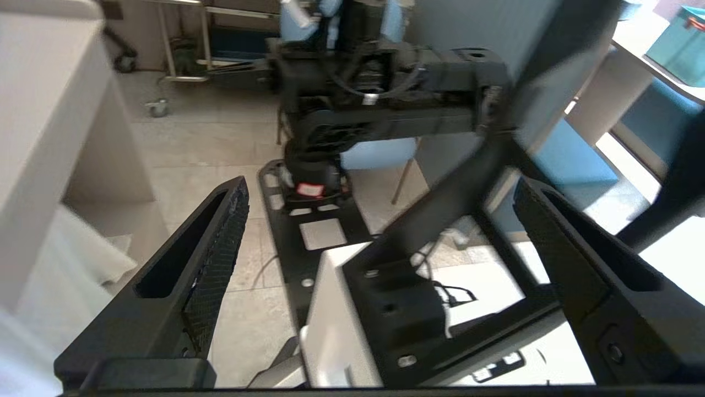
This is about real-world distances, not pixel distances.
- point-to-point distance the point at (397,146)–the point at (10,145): 116.8cm
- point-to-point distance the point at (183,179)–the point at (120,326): 173.4cm
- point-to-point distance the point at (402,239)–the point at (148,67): 228.4cm
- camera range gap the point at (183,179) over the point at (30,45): 104.4cm
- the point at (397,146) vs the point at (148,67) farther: The point at (148,67)
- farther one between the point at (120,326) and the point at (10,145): The point at (10,145)
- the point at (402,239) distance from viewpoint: 23.1cm
